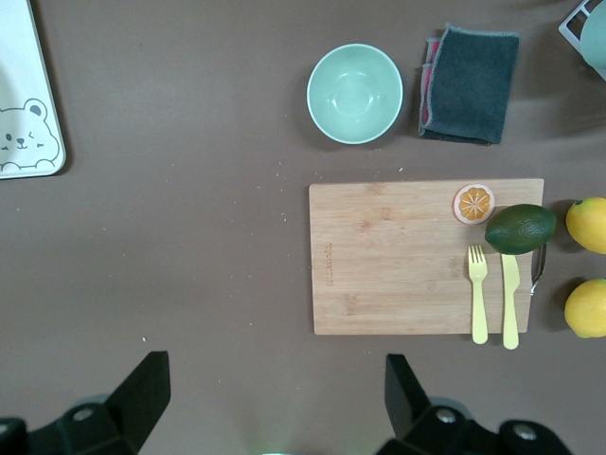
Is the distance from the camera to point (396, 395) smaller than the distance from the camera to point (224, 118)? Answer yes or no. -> yes
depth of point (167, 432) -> 66.5cm
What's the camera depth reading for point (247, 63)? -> 50.9cm
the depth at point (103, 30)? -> 51.1cm
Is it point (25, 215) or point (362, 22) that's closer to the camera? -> point (362, 22)
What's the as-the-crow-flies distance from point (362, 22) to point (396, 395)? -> 49.4cm
